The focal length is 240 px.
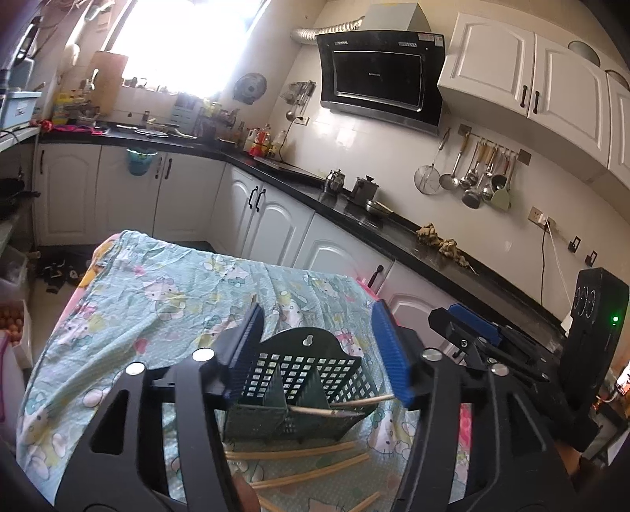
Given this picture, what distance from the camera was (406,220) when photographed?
1.272 meters

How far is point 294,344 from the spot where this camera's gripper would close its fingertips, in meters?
0.152

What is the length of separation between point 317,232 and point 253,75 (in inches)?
64.70

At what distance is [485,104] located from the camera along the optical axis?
2.360 feet

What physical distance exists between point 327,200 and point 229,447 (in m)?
0.965

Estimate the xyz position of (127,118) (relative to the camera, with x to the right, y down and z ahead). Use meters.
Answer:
(-1.331, -0.941, 1.142)

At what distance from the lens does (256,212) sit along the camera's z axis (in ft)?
4.057

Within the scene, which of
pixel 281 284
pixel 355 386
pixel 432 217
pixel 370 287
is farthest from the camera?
pixel 432 217

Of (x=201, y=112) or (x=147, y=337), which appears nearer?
(x=147, y=337)

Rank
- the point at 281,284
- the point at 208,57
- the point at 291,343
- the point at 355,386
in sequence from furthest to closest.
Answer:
the point at 208,57
the point at 281,284
the point at 355,386
the point at 291,343

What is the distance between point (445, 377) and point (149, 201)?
1523 millimetres

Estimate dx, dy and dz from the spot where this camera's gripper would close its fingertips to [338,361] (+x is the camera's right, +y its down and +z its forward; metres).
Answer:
(0.031, 0.108, 0.162)

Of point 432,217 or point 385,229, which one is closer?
point 385,229

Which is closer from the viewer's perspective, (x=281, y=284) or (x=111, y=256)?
(x=111, y=256)

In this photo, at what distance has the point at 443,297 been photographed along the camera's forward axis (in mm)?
667

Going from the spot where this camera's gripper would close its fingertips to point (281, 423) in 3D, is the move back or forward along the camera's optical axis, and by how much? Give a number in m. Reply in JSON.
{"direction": "forward", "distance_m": 0.089}

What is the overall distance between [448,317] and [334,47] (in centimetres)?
168.6

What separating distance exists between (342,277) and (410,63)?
1152 mm

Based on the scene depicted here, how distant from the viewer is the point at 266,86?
1.759 m

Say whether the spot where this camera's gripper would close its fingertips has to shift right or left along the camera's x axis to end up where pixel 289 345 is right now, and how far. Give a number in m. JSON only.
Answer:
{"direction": "left", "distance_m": 0.028}

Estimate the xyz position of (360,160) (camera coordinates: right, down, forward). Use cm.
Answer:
(28.8, -56.8, 144.1)

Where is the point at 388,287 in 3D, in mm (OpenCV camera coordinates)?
(249, 123, 794)

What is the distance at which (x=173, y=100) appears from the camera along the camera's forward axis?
1.330 meters

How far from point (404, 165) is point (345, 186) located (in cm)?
41.4

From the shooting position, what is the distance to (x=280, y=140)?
5.799 ft

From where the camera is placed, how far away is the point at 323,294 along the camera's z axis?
25.53 inches

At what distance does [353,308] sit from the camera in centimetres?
63.1
